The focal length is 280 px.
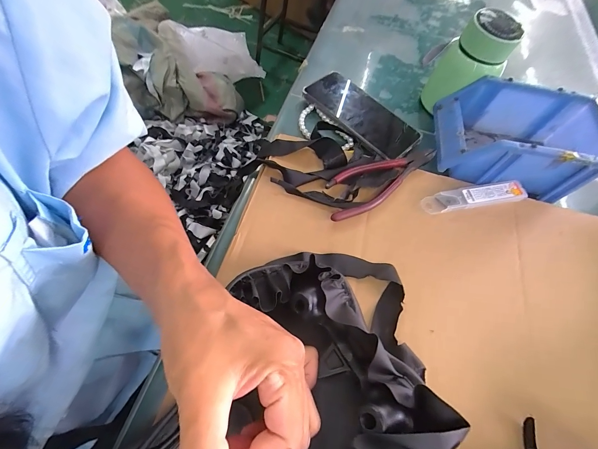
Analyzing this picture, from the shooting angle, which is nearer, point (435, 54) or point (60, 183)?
point (60, 183)

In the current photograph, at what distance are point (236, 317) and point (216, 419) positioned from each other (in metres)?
0.045

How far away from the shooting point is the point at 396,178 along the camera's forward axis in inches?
12.78

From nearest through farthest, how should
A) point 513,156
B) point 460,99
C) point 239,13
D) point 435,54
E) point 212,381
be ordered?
point 212,381 < point 513,156 < point 460,99 < point 435,54 < point 239,13

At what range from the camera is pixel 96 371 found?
1.027 ft

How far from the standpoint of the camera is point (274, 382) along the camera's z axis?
0.140 metres

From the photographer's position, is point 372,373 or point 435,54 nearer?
point 372,373

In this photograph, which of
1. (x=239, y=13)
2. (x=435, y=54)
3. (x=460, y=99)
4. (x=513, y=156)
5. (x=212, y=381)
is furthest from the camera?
(x=239, y=13)

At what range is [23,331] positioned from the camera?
0.167 metres

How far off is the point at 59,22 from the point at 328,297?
0.221 meters

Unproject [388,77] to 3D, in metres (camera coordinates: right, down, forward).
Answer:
(0.144, -0.237, 0.456)

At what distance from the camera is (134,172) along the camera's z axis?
0.244 m

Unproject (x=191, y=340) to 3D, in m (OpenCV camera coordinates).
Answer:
(-0.053, 0.058, 0.140)

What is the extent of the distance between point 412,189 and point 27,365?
370mm

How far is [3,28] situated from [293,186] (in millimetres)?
227

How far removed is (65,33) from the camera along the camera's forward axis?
0.148 metres

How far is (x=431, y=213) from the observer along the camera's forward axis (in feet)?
1.049

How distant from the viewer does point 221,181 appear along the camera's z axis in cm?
108.7

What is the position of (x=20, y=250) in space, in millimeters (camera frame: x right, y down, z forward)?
(-159, 15, 161)

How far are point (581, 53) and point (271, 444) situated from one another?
0.882m

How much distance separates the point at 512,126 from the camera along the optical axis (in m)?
0.404

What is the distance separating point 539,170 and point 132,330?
1.698 feet

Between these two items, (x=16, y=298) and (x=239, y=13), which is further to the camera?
(x=239, y=13)
